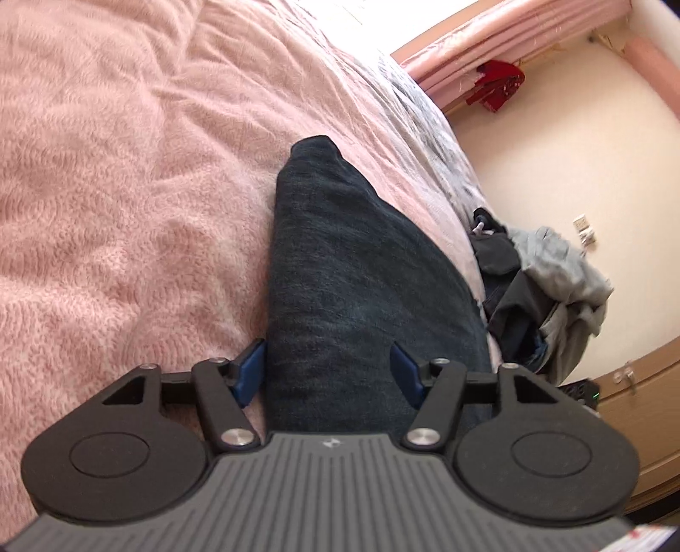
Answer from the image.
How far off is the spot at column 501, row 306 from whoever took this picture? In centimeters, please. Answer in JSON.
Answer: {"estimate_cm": 52.0}
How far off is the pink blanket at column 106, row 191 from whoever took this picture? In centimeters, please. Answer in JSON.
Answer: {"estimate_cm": 11.6}
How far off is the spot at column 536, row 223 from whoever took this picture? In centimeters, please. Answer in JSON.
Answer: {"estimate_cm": 160.2}
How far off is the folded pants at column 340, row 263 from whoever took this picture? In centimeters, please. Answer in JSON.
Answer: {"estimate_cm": 18.5}
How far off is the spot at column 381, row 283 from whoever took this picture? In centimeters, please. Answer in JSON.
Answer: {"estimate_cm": 21.0}
